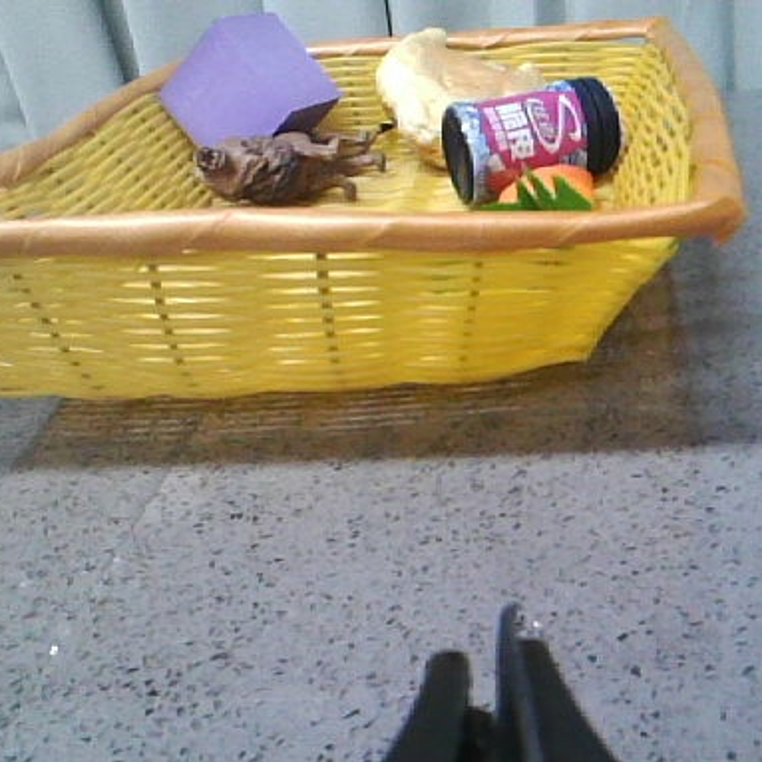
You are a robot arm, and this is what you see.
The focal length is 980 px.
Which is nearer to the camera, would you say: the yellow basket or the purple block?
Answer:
the yellow basket
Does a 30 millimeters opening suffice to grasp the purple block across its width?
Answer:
no
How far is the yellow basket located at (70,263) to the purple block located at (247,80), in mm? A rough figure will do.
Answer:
291 millimeters
